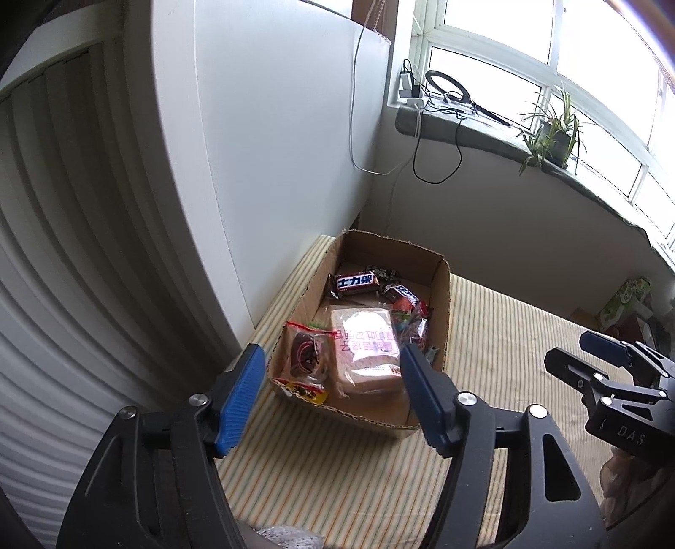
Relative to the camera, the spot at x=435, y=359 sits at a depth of 27.2 cm.
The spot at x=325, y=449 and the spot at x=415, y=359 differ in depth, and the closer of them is the spot at x=415, y=359.
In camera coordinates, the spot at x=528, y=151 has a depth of 49.7 cm.
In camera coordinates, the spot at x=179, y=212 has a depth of 16.7 cm.
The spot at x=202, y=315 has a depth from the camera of 28.8 cm.
